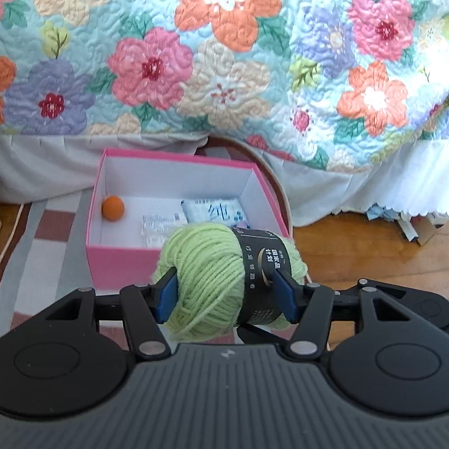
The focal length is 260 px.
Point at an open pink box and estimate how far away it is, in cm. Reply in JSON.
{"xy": [120, 266], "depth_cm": 30.3}
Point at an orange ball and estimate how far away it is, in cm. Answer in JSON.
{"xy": [112, 208], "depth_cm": 41.4}
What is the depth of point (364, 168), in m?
0.496
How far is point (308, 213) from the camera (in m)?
0.583
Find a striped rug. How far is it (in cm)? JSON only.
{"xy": [41, 263], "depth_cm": 32.5}
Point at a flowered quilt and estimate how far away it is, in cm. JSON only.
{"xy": [224, 69], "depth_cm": 35.8}
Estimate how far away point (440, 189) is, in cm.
50.1
